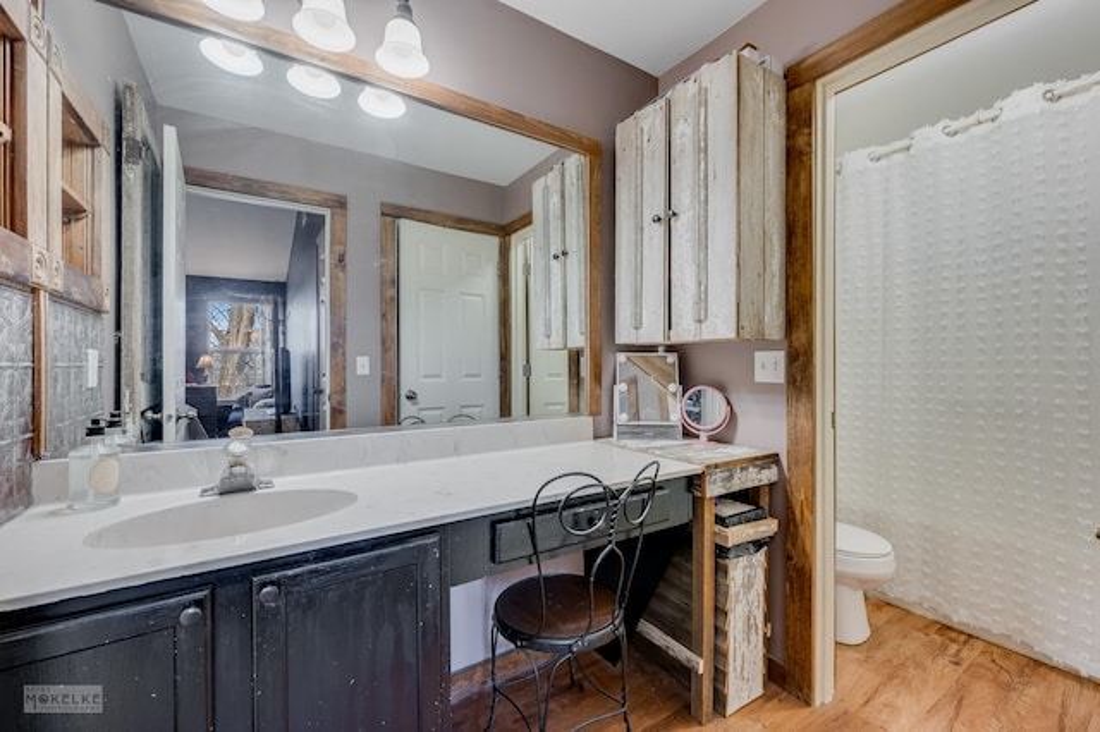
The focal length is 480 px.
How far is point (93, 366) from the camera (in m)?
1.18
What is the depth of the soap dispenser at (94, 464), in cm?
109.0
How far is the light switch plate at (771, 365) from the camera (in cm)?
173.8
